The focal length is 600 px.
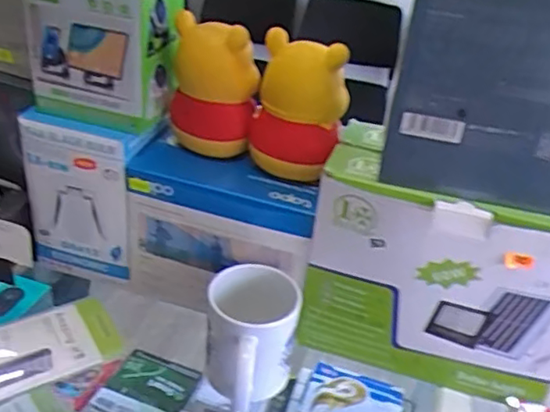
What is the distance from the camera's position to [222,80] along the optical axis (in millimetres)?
582

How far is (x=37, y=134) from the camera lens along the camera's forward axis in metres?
0.533

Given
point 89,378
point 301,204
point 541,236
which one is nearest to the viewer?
point 541,236

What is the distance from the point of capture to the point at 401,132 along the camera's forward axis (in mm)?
463

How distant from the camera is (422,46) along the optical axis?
0.424 metres

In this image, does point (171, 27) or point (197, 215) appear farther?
point (197, 215)

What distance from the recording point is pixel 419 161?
18.70 inches

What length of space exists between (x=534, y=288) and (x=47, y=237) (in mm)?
455

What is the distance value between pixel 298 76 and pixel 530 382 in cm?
35.0

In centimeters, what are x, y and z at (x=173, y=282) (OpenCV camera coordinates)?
(-10.1, 7.6, 60.5)

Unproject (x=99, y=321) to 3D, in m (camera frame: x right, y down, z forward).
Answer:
(-0.169, 0.111, 0.589)

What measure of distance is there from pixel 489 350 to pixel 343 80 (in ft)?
0.897

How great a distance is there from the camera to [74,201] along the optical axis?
1.882ft

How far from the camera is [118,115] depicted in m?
0.522

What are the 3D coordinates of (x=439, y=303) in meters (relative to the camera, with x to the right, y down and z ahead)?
(0.142, 0.085, 0.518)

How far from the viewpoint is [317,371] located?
775 millimetres

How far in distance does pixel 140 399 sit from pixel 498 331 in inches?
18.96

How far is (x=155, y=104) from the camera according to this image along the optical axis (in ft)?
1.775

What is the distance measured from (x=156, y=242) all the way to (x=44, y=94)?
166mm

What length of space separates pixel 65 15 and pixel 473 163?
0.331 meters

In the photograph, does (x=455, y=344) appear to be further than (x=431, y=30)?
Yes

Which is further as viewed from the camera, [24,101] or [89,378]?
[89,378]

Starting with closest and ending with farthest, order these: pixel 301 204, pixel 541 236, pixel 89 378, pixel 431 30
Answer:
pixel 431 30 < pixel 541 236 < pixel 301 204 < pixel 89 378
